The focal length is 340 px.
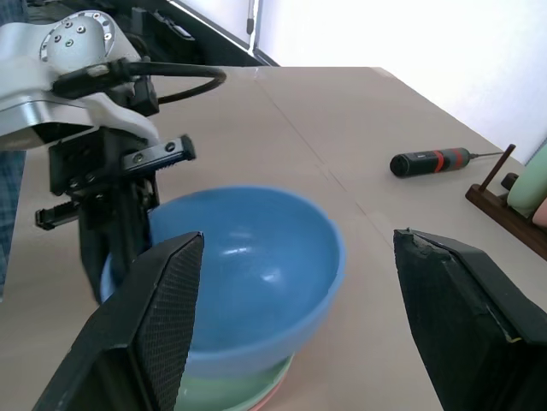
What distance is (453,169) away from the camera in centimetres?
54.0

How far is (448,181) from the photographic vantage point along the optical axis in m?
0.528

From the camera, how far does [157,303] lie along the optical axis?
6.5 cm

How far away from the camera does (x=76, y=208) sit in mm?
228

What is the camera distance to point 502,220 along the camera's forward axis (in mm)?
468

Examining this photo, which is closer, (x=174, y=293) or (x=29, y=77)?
(x=174, y=293)

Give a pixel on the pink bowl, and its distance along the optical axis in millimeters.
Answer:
[267,396], 241 millimeters

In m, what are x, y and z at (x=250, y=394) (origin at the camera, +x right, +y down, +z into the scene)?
(-0.012, 0.127, 0.228)

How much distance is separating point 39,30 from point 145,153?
0.362ft

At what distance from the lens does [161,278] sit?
7.0 centimetres

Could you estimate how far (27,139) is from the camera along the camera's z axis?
0.551ft

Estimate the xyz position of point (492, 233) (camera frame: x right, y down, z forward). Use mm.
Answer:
(305, 37, 455)

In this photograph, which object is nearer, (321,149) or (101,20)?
(101,20)

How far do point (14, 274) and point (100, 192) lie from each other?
6.97 inches

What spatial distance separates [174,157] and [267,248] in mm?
109

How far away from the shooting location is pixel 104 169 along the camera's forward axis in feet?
0.623

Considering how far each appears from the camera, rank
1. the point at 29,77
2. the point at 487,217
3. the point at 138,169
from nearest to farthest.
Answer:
the point at 29,77, the point at 138,169, the point at 487,217

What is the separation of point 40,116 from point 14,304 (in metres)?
0.209
